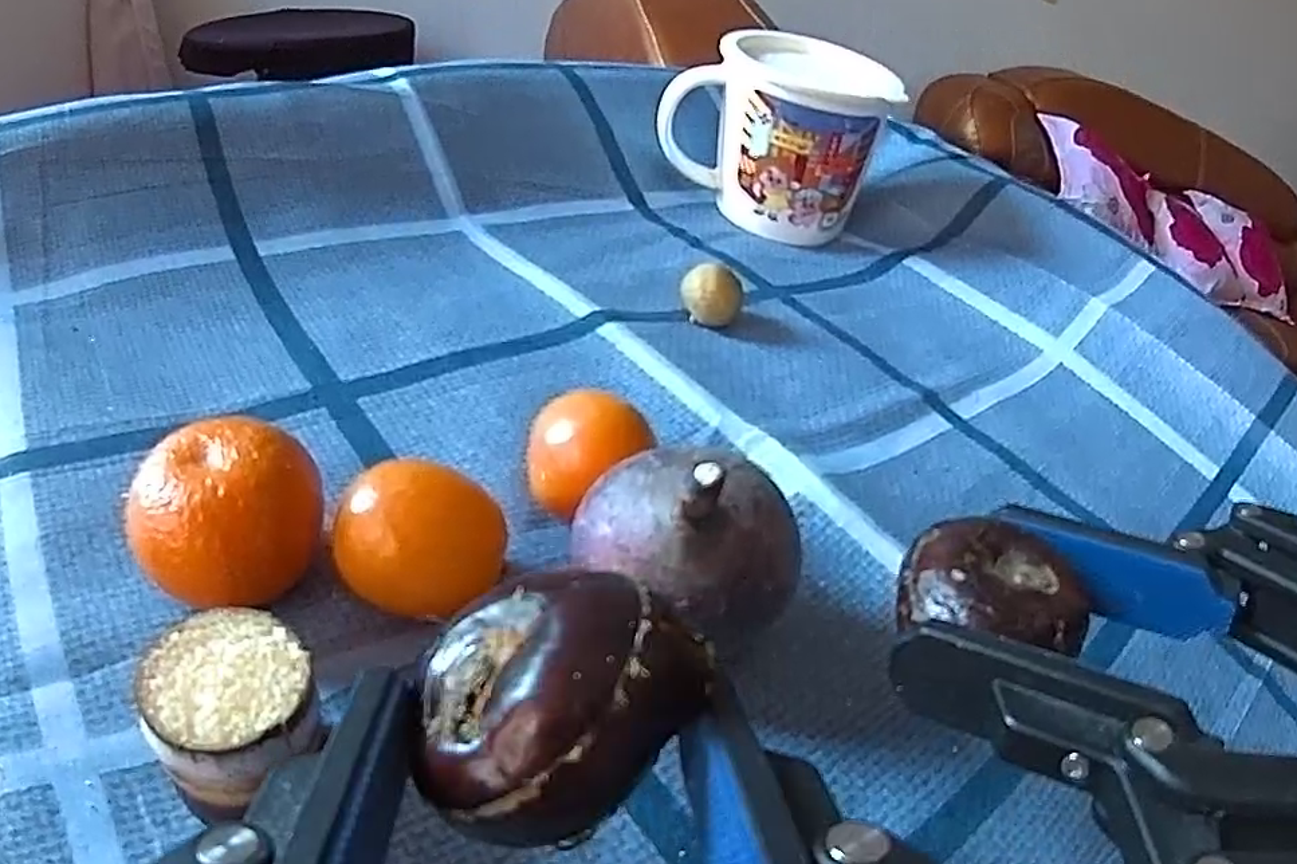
Input: If you crop this photo a little at a time from the top edge, which of the small yellow fruit at 711,291 or the dark brown fruit at 554,686 gets cut off first?
Output: The small yellow fruit
Input: If pixel size alone were used to judge real size, would that method overestimate or underestimate the small yellow fruit at 711,291 relative to the dark brown fruit at 554,686?
Output: Underestimate
